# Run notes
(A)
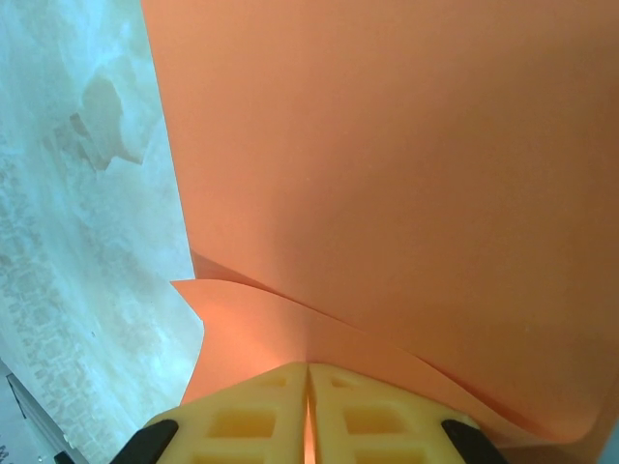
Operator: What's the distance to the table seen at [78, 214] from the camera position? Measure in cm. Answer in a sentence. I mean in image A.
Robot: The range from the camera to the table seen at [78, 214] is 15.7 cm.
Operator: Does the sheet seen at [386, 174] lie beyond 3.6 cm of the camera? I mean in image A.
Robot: yes
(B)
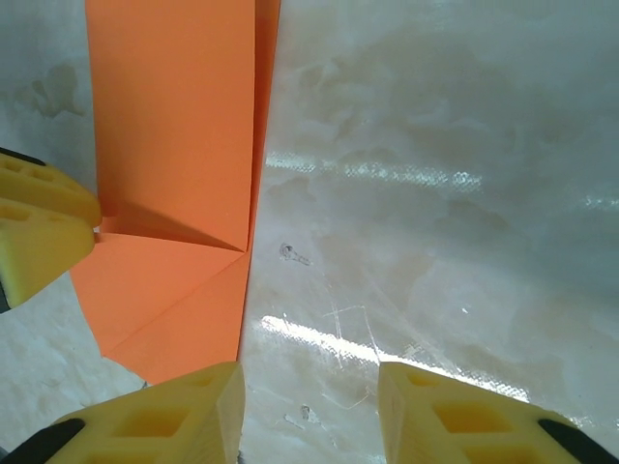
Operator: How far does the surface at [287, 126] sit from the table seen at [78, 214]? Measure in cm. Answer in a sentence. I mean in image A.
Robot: The segment joining the table seen at [78, 214] and the surface at [287, 126] has a length of 12.6 cm.
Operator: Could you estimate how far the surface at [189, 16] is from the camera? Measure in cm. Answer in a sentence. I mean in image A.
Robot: The distance between the lens and the surface at [189, 16] is 7.8 cm.
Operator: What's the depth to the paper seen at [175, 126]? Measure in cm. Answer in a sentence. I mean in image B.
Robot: The camera is separated from the paper seen at [175, 126] by 17.0 cm.
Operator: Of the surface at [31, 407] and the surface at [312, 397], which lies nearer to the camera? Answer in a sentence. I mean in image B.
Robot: Comparing the surface at [31, 407] and the surface at [312, 397], the smaller distance from the camera belongs to the surface at [312, 397].
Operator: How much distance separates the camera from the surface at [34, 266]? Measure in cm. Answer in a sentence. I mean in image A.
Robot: The surface at [34, 266] sits 23.5 cm from the camera.
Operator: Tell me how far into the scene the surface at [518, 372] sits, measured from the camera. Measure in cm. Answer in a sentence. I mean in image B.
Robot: The estimated depth of the surface at [518, 372] from the camera is 12.4 cm.
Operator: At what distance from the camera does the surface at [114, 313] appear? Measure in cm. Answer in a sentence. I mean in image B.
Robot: The surface at [114, 313] sits 21.2 cm from the camera.
